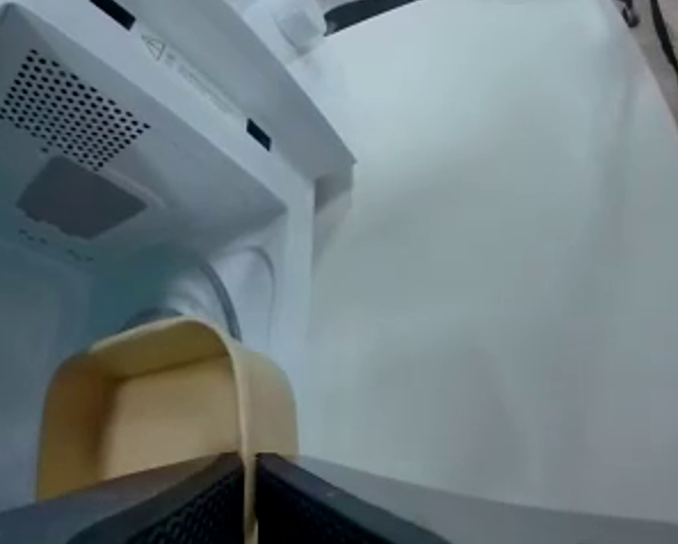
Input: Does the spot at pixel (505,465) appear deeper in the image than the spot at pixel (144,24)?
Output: yes
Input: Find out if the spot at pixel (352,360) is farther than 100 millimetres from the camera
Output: yes
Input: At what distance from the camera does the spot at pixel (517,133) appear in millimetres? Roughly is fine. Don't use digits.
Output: two hundred ten millimetres
